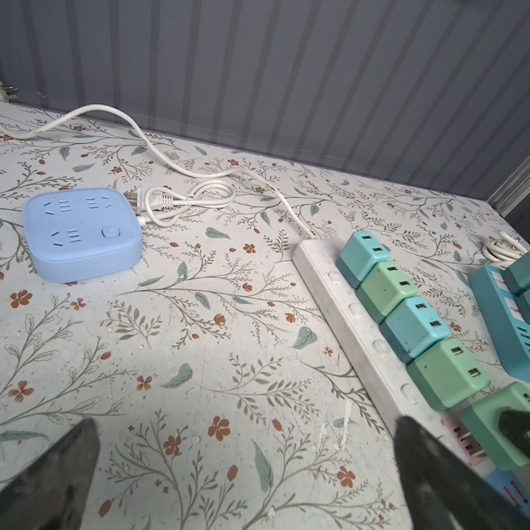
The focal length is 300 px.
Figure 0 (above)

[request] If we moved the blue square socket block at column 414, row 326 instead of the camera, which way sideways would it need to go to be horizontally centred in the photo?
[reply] left
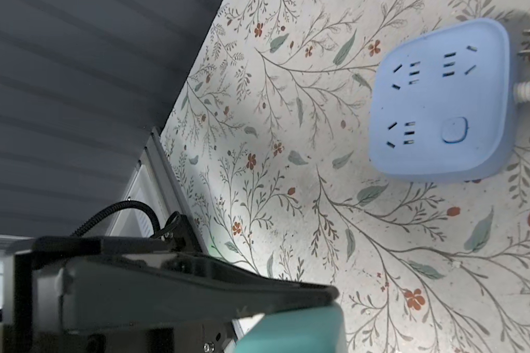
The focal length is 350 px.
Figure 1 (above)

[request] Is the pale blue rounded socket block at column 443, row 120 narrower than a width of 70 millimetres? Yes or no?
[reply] No
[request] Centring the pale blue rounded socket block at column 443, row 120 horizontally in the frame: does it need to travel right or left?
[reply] left
